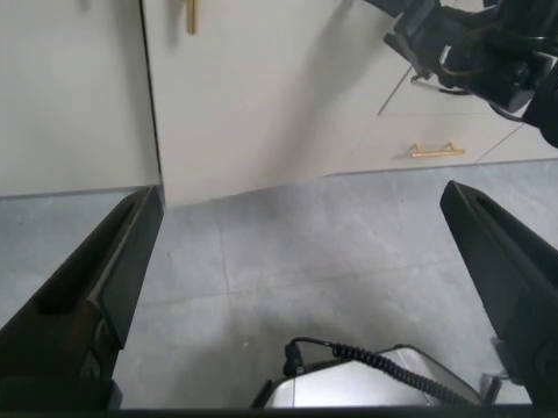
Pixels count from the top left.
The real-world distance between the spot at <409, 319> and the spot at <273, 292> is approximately 332 mm.
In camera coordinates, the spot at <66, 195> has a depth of 828 mm.
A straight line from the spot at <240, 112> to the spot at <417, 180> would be 663 mm long.
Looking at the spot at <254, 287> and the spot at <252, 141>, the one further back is the spot at <254, 287>.
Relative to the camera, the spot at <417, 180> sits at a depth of 1087 mm.
